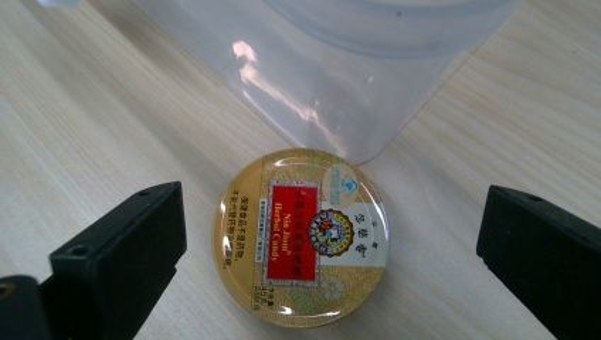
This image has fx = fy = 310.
Roughly how far is point <213, 81> from point <158, 55> in the actual scene?
[A] 2.5 centimeters [B] 7.5 centimeters [C] 3.6 centimeters [D] 5.2 centimeters

C

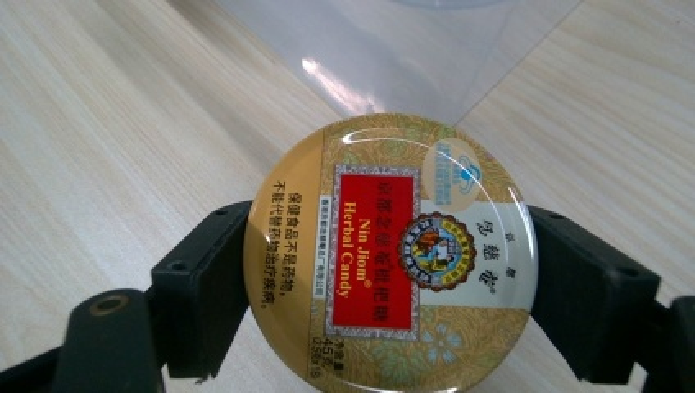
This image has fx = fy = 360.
Roughly how far is point <330, 218> from point <407, 334> in the actual scene?
[A] 9.4 centimeters [B] 6.3 centimeters [C] 4.2 centimeters [D] 2.8 centimeters

D

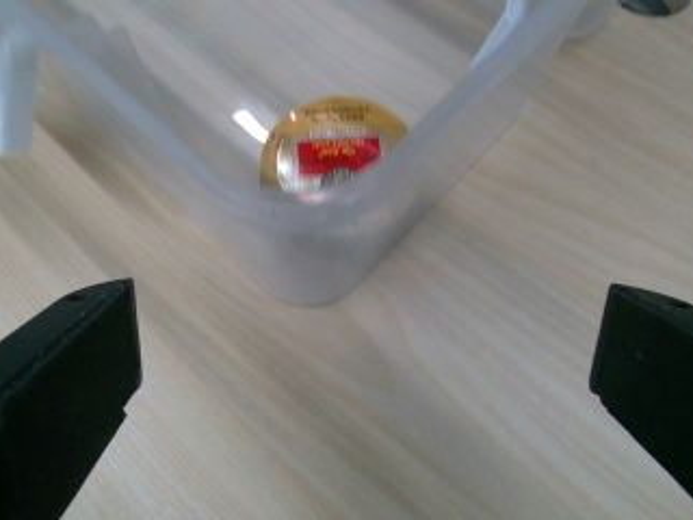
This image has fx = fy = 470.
Roughly how far is point <587, 68> from point <455, 287> in the actual scene?
[A] 7.6 centimeters [B] 15.3 centimeters [C] 30.6 centimeters [D] 3.8 centimeters

B

